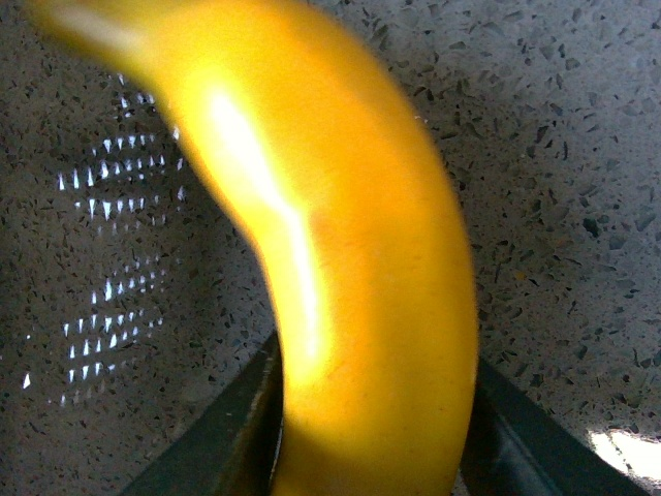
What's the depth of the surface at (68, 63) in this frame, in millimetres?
106
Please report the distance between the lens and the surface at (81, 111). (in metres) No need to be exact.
0.11
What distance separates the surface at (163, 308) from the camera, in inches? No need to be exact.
5
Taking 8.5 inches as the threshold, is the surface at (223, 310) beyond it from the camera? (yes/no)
No.
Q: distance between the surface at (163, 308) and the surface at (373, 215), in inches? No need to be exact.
3
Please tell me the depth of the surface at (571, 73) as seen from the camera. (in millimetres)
83
